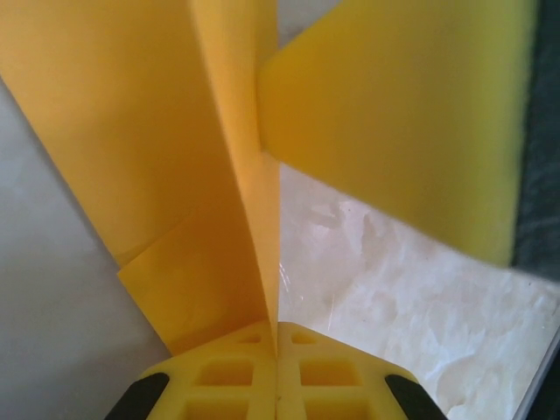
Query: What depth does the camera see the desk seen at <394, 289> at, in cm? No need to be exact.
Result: 13
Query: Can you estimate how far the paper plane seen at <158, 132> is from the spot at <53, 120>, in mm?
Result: 19
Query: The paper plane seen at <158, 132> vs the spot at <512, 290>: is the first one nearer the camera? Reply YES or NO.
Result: YES
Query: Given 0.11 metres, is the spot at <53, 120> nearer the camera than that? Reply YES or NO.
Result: YES
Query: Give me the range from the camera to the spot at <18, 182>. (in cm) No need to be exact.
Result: 6
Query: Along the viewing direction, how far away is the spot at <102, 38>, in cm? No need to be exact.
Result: 7
